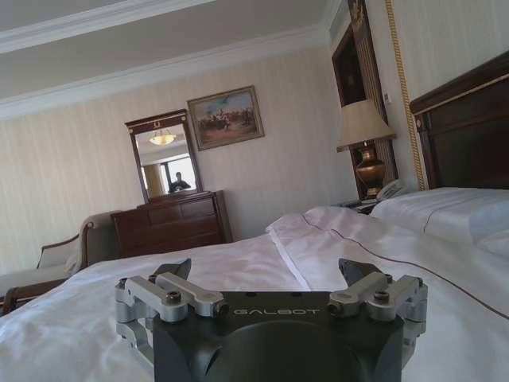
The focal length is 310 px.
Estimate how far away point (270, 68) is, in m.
3.570
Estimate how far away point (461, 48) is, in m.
1.411
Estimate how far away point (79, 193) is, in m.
3.768
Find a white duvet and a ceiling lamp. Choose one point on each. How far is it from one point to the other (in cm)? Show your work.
White duvet: at (59, 337), depth ≈ 82.4 cm
Ceiling lamp: at (161, 138), depth ≈ 363.6 cm
Offset in the image plane ≈ 114.7 cm
Depth offset = 363.6 - 82.4 = 281.2 cm
Straight-line distance = √(offset in the image plane² + depth offset²) = √(114.7² + 281.2²) = 303.7 cm
